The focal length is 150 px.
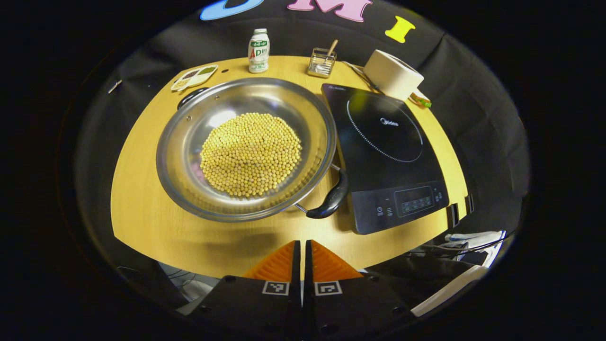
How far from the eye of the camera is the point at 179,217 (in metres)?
0.194

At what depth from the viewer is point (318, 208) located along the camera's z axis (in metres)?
0.175

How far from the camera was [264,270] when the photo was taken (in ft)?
0.263

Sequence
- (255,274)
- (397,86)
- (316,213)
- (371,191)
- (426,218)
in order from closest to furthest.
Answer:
(255,274)
(316,213)
(371,191)
(426,218)
(397,86)

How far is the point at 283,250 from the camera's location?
0.109 meters

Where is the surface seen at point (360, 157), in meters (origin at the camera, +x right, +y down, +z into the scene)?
(0.092, -0.028, 0.230)

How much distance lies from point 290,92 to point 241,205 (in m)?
0.241

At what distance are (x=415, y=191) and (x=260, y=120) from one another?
333 mm

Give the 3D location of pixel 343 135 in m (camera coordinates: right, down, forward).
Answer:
(0.070, -0.072, 0.243)

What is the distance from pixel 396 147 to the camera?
250 mm

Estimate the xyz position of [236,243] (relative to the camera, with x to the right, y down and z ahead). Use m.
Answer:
(-0.104, 0.124, 0.197)

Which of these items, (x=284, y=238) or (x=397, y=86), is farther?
(x=397, y=86)

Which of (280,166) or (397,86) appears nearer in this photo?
(280,166)

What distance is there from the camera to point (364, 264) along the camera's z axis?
0.204 m

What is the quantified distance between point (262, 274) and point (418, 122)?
46.1 centimetres

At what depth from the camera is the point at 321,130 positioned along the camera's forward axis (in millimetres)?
225

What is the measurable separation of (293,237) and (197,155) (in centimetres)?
23.0

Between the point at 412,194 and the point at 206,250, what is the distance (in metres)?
0.371

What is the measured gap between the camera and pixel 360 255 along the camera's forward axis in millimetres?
211

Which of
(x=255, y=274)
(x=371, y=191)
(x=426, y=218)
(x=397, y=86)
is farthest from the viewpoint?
(x=397, y=86)

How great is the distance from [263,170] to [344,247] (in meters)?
0.197

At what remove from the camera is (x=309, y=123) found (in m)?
0.250

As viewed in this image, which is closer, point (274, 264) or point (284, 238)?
point (274, 264)
